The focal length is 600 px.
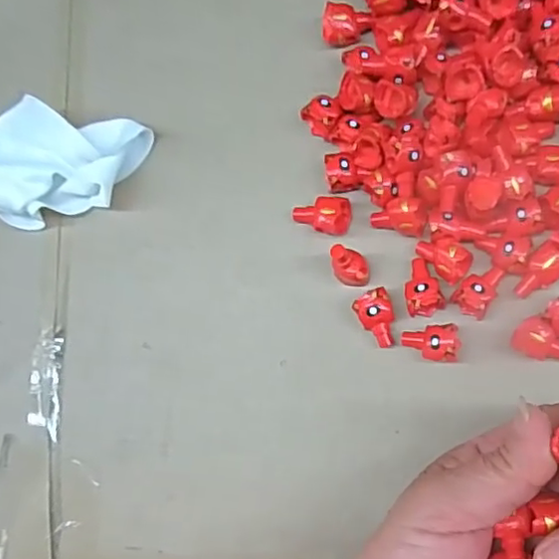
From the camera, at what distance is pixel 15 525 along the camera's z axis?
0.31 meters

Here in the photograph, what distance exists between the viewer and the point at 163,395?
29.5 cm

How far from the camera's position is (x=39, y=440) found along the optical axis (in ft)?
1.01

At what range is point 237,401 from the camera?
281 mm

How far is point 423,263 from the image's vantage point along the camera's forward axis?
270 mm

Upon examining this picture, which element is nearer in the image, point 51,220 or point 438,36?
point 438,36

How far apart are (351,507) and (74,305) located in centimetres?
17.1

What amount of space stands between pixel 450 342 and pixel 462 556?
9.3 cm

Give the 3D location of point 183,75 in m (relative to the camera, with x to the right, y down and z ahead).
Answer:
(-0.043, -0.096, 0.327)

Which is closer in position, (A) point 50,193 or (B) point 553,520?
(B) point 553,520

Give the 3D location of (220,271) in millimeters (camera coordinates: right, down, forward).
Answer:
(-26, -2, 299)

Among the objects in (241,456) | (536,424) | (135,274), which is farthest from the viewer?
(135,274)

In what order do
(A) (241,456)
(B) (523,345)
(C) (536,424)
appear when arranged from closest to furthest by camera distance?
(C) (536,424), (B) (523,345), (A) (241,456)

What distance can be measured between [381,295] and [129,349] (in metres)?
0.13

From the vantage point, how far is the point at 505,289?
26.0cm

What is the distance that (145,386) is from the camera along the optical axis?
0.30 m

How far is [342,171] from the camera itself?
283 mm

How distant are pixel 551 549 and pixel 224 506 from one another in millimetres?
150

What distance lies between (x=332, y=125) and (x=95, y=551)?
23.4 cm

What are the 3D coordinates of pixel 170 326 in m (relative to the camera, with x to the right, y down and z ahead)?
(-0.050, 0.025, 0.302)

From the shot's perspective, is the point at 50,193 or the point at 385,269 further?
the point at 50,193

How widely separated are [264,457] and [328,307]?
0.247ft

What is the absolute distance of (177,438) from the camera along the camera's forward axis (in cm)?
28.7
